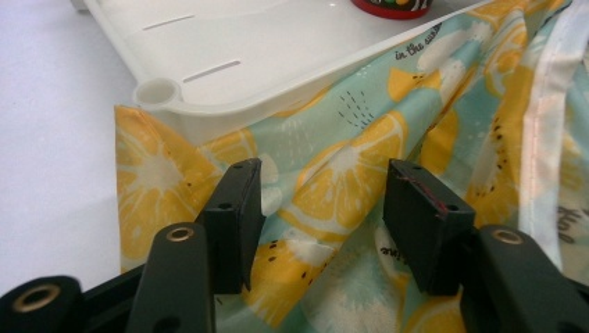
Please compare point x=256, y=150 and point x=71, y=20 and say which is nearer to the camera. Point x=256, y=150
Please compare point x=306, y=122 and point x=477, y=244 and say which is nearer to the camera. Point x=477, y=244
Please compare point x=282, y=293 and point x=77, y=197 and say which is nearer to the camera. Point x=282, y=293
